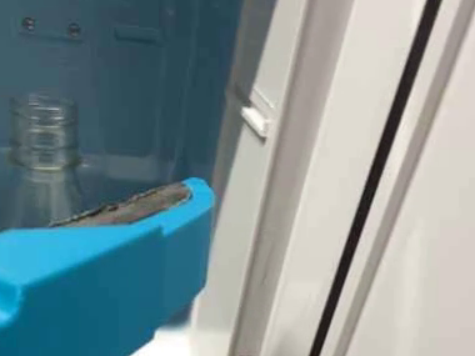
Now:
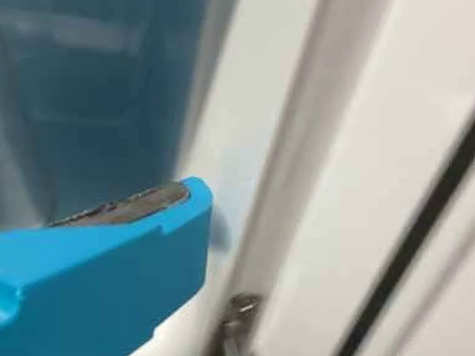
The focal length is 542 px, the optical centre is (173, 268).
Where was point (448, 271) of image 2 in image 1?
[348, 333]
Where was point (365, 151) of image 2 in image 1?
[300, 266]
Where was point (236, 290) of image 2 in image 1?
[238, 352]
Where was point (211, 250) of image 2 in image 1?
[222, 329]
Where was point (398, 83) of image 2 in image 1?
[311, 229]
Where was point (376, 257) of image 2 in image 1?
[312, 327]
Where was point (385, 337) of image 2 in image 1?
out of view
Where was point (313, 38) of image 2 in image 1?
[265, 205]
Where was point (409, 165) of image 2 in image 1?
[321, 274]
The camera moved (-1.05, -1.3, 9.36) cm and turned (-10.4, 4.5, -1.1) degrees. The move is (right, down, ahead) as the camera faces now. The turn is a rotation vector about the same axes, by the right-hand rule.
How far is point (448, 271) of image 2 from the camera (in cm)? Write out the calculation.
Match in image 1: (348, 333)
Lens distortion: small
Corrected for the turn = (348, 333) rotated by (10.4, -4.5, 1.1) degrees = (301, 237)
Disparity in x = 301 - 448 = -147 px
Pixels from centre = 301 - 173 = 128 px
Depth = (focal length * move right - pixels from centre * move ahead) / disparity = (542 * (-1.05) - 128 * 9.36) / (-147) = (-569.1 - 1198.08) / (-147) = -1767.18 / (-147) = 12.0 cm
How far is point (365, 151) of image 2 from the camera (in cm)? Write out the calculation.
Match in image 1: (300, 266)
Lens distortion: small
Corrected for the turn = (300, 266) rotated by (10.4, -4.5, 1.1) degrees = (258, 169)
Disparity in x = 258 - 365 = -107 px
Pixels from centre = 258 - 173 = 85 px
Depth = (focal length * move right - pixels from centre * move ahead) / disparity = (542 * (-1.05) - 85 * 9.36) / (-107) = (-569.1 - 795.6) / (-107) = -1364.7 / (-107) = 12.8 cm
